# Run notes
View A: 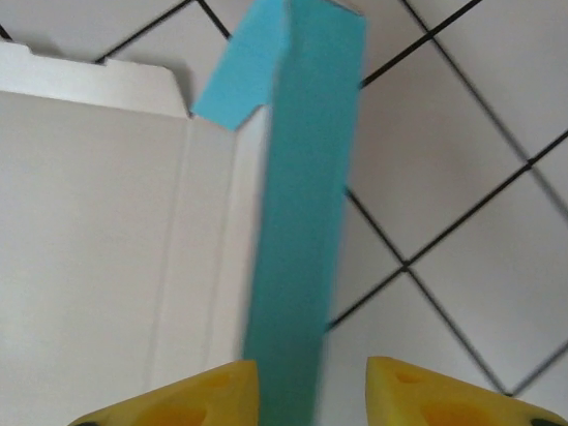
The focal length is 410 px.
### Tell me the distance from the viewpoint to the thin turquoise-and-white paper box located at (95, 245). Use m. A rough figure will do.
0.23 meters

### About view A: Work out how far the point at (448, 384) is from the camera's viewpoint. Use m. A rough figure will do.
0.07 meters

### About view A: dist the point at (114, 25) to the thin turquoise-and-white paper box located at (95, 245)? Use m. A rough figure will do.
0.13 meters

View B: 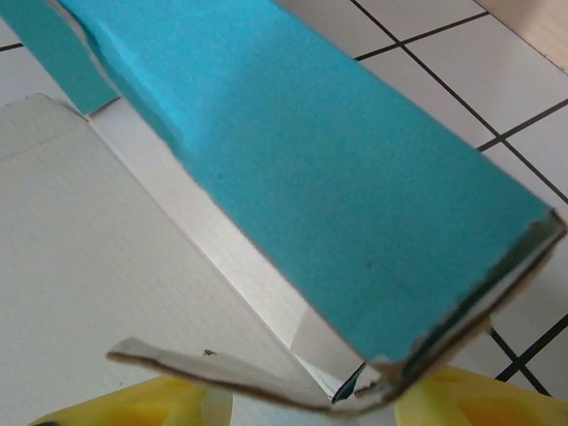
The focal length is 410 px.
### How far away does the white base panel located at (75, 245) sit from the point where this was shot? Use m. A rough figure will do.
0.19 meters

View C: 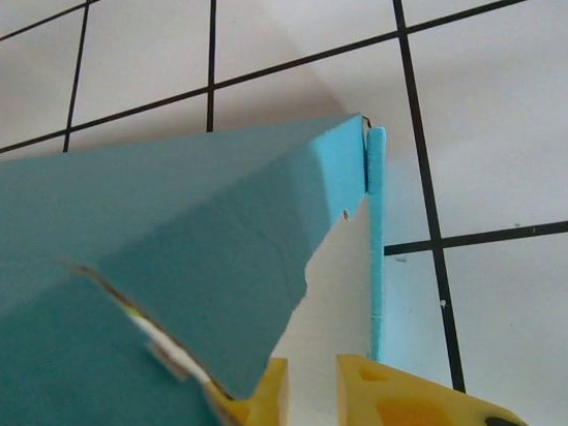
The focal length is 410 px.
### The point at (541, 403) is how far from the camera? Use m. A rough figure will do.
0.12 meters

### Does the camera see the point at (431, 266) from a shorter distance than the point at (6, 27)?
yes

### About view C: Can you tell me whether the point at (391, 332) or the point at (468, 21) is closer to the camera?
the point at (391, 332)

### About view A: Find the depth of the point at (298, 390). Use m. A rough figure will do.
0.10 meters

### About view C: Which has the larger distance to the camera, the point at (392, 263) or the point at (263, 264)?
the point at (392, 263)

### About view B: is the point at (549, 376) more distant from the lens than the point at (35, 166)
no

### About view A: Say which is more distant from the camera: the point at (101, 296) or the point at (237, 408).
the point at (101, 296)

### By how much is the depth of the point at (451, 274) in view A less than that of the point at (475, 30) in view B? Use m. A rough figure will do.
0.08 meters

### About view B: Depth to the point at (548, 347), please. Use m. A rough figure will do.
0.18 meters

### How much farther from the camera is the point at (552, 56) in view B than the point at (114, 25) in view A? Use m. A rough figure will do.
0.06 meters

